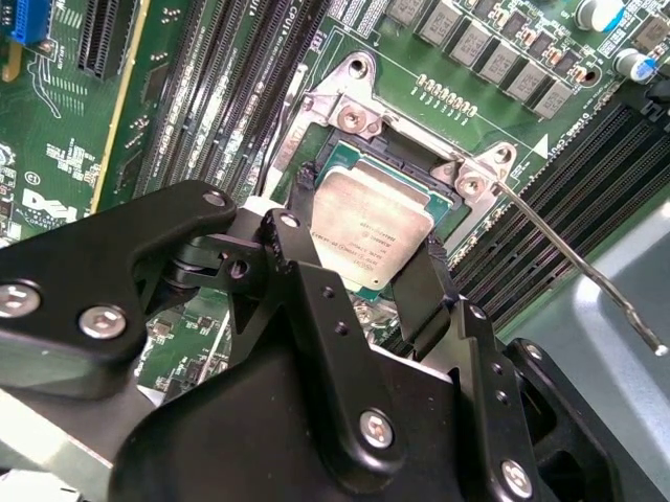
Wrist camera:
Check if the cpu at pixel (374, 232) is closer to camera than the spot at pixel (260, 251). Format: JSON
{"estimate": false}
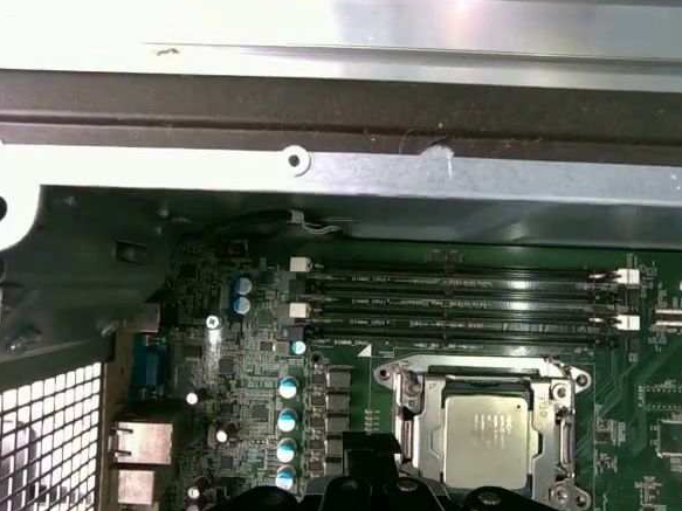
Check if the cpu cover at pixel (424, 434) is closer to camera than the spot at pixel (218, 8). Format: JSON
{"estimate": true}
